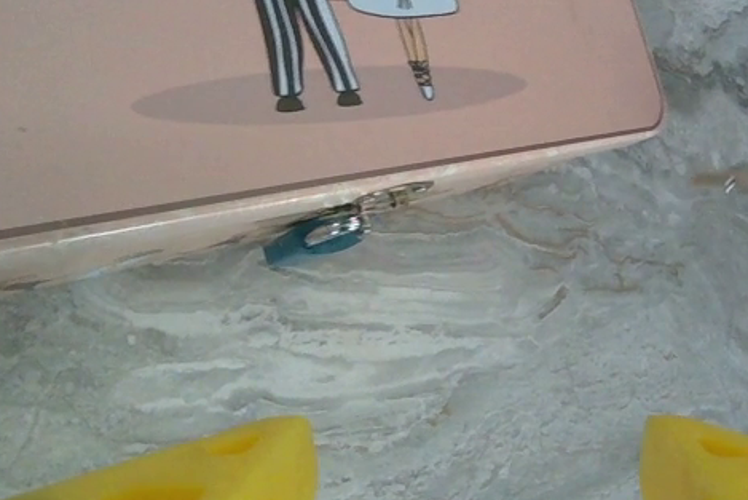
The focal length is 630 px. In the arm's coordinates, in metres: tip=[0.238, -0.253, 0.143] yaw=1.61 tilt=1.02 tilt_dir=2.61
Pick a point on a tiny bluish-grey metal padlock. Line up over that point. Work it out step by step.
Tiny bluish-grey metal padlock: pixel (314, 238)
Going straight down, the gripper lands at: (188, 438)
Offset right in the image ≈ 0.013 m
Offset up in the image ≈ 0.054 m
Image right, in the arm's axes = (cos(yaw), sin(yaw)) = (cos(1.61), sin(1.61)) = (-0.039, 0.999)
Image up, in the arm's axes = (-sin(yaw), cos(yaw)) = (-0.999, -0.039)
Move = offset right × image right + offset up × image up = 0.013 × (-0.039, 0.999) + 0.054 × (-0.999, -0.039) = (-0.054, 0.011) m
Target = tip + move = (0.238, -0.253) + (-0.054, 0.011) = (0.184, -0.242) m
Distance to move = √((-0.054)² + 0.011²) = 0.055 m
Lined up to begin with (within 0.02 m)? 0.055 ≥ 0.02, so no
